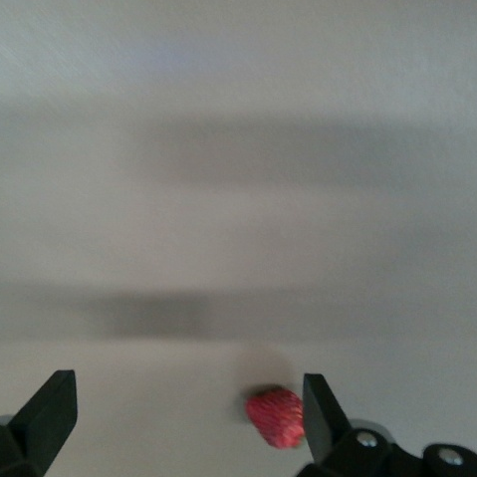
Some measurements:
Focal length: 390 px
(1) How far off is the strawberry at (274, 409) from the hand's fingertips?
Solution: 8.2 centimeters.
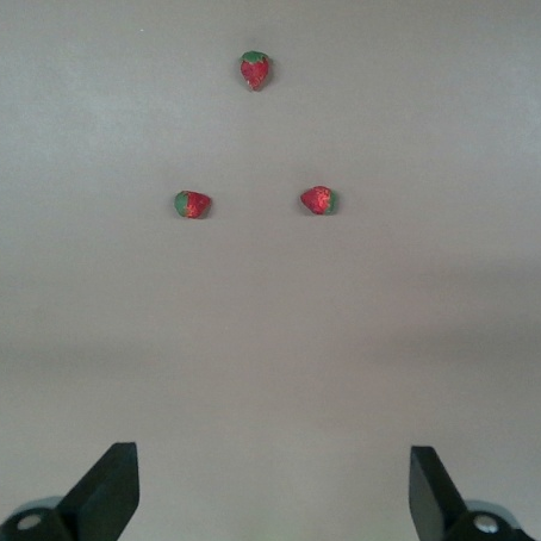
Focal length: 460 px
(2) How far off is the strawberry at (254, 62) from the hand's fingertips?
Solution: 43.2 centimeters.
